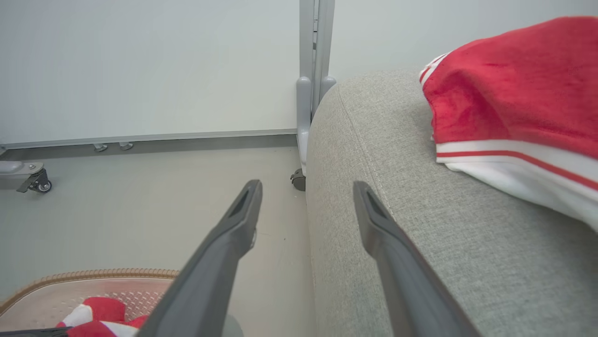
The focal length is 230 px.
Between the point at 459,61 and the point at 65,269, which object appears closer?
the point at 459,61

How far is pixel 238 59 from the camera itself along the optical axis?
22.53 inches

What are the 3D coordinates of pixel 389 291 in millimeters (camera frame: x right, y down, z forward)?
(28, 38, 69)

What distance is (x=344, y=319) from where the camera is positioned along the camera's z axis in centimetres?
17.3

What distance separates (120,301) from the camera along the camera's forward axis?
1.110 ft

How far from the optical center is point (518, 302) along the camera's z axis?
0.352 feet

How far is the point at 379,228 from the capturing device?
3.15 inches

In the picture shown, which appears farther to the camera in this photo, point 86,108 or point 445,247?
point 86,108

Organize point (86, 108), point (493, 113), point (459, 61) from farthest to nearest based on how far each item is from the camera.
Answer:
1. point (86, 108)
2. point (459, 61)
3. point (493, 113)

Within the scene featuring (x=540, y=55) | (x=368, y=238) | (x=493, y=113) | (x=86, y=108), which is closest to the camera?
(x=368, y=238)

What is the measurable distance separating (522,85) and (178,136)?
0.758m

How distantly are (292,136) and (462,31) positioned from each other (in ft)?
1.811

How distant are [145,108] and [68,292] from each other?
0.480 m

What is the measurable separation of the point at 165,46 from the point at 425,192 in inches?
24.81

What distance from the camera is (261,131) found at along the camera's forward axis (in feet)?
2.338

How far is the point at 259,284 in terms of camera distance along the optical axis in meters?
0.441

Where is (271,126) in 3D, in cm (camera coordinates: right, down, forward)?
(-8.1, -12.5, 70.5)

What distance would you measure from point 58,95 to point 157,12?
0.375 m

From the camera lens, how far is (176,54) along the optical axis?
550mm

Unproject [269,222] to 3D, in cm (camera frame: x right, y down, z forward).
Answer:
(-6.6, 13.1, 54.5)

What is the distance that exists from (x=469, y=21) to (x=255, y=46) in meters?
0.536

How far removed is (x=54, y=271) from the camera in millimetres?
457

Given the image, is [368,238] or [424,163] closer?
[368,238]
